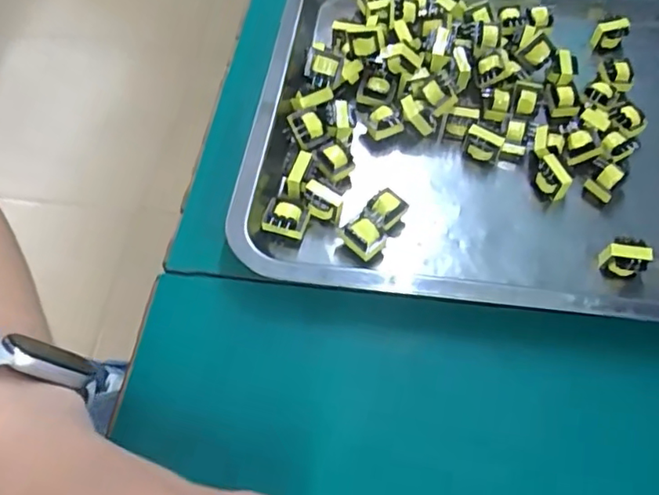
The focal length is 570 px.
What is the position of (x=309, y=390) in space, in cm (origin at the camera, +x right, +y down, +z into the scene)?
(-1.1, 8.3, 33.4)

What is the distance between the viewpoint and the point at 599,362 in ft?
1.010

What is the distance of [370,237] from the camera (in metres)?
0.334

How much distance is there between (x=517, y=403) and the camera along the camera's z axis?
322 millimetres

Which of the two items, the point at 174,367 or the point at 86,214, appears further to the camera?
the point at 86,214

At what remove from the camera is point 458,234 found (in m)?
0.359

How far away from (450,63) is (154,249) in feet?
6.228

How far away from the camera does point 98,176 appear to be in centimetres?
221.0

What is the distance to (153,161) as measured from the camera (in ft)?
7.041

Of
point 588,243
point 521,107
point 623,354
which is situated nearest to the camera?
point 623,354

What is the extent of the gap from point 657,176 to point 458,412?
0.697ft

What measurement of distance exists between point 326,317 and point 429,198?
4.22 inches

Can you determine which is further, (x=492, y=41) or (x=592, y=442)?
(x=492, y=41)

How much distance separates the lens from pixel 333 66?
38.4 cm

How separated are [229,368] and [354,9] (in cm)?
29.6

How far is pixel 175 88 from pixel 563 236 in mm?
1839

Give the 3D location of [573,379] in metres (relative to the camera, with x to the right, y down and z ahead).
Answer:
(0.137, 0.074, 0.313)

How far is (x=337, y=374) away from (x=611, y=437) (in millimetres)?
160

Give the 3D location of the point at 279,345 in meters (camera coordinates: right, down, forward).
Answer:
(-0.029, 0.057, 0.336)

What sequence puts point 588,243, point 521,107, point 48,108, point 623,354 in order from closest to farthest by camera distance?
point 623,354 → point 588,243 → point 521,107 → point 48,108

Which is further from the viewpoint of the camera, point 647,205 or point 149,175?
point 149,175

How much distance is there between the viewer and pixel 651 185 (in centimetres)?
37.2

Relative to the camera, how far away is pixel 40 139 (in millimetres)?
2152
